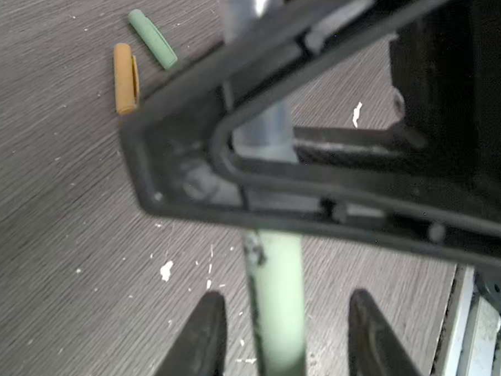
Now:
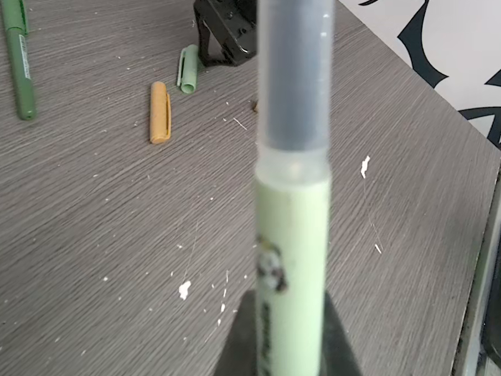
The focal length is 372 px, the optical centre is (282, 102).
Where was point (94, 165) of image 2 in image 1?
[55, 147]
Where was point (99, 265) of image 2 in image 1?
[71, 256]
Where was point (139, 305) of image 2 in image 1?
[118, 293]
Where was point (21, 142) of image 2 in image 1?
out of view
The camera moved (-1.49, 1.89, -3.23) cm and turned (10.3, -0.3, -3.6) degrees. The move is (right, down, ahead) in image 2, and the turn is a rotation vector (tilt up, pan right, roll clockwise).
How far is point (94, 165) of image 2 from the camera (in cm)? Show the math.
Match in image 1: (55, 147)
Lens distortion: small
Without the rotation = (55, 147) rotated by (-10.3, 0.3, 3.6) degrees = (45, 202)
Parallax in x = 45 - 94 = -49 px
Pixels from centre = 45 - 282 = -237 px
Depth = (focal length * move right - pixels from centre * move ahead) / parallax = (372 * (-1.49) - (-237) * (-3.23)) / (-49) = (-554.28 - 765.51) / (-49) = -1319.79 / (-49) = 26.9 cm
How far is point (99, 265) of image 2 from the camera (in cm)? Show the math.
Match in image 1: (71, 256)
Lens distortion: small, but non-square pixels can throw off triangulation
Estimated depth: about 23.2 cm
